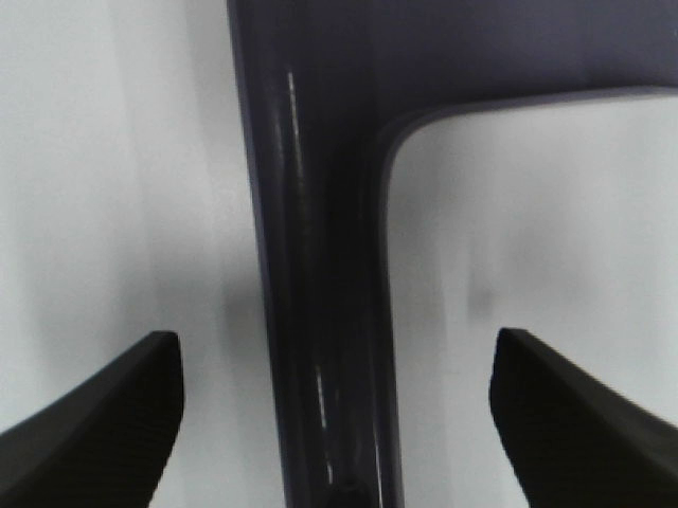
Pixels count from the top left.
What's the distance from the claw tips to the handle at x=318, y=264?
About 2.8 cm
